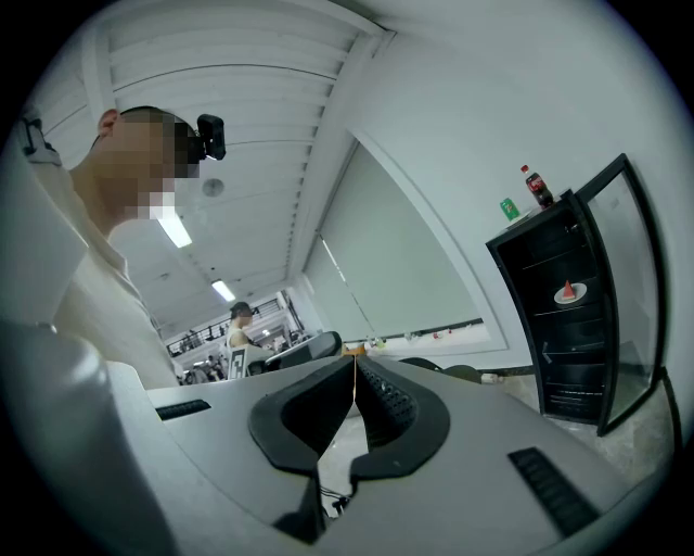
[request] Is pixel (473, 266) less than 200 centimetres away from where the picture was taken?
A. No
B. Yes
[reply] B
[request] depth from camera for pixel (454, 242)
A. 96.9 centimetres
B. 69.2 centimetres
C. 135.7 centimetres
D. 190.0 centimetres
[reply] A
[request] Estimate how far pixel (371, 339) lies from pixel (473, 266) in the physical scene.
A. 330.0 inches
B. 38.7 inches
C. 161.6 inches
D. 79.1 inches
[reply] D
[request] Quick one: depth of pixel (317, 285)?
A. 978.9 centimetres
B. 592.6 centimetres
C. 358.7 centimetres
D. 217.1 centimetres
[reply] C
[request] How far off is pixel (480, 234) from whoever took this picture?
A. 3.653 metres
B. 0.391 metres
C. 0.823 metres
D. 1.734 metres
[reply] C
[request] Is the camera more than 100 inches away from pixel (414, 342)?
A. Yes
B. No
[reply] B
